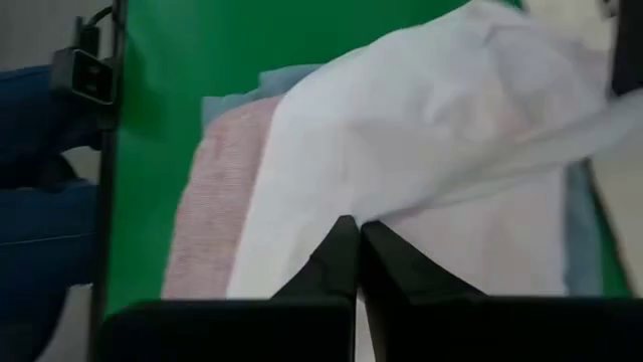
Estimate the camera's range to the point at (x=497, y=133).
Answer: It's roughly 0.159 metres from the lens.
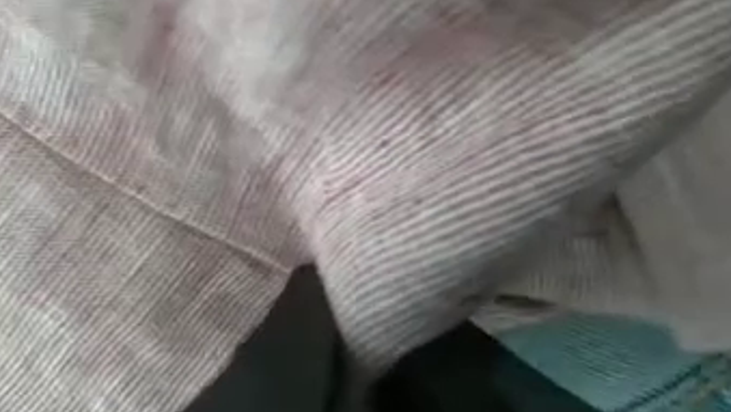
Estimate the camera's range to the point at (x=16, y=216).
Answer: It's roughly 0.126 metres from the lens.
